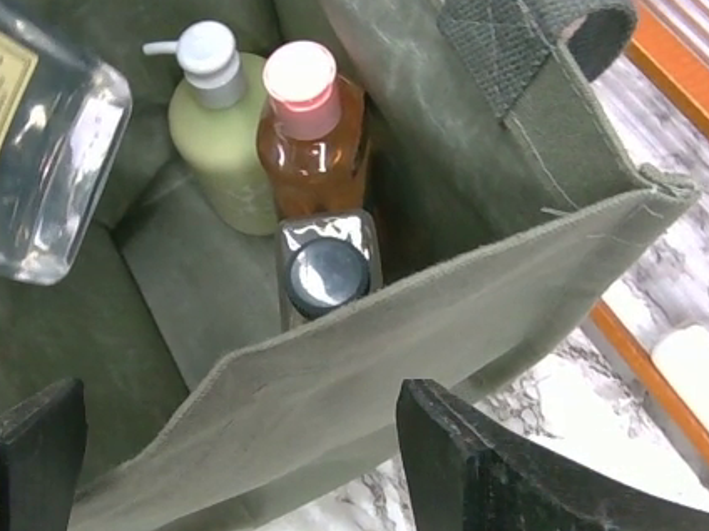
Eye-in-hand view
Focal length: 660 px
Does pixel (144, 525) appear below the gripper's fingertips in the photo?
yes
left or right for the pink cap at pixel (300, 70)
right
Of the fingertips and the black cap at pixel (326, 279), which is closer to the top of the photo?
the black cap at pixel (326, 279)
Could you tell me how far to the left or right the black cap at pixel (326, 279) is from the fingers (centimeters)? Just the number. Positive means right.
3.1
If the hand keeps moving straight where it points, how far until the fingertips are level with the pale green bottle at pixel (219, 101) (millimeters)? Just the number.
225
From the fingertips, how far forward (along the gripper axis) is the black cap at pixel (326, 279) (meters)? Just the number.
0.102
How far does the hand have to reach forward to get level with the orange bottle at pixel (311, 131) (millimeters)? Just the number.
163
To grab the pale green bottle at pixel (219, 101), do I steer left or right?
left
